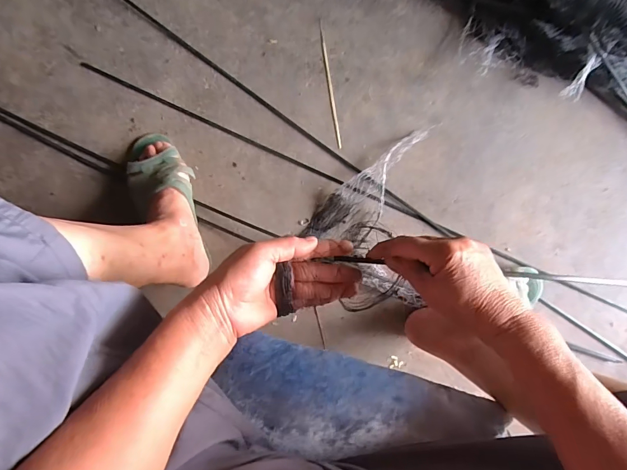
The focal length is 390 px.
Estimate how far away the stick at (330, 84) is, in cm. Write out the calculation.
Edge pixels: (319, 20), (339, 149)
True span ≈ 20.5 cm
Span in pixels = √((339 − 319)² + (149 − 20)²) = 131 px
Distance = focal length × true span / span in pixels = 390 × 20.5 / 131 = 61.0 cm
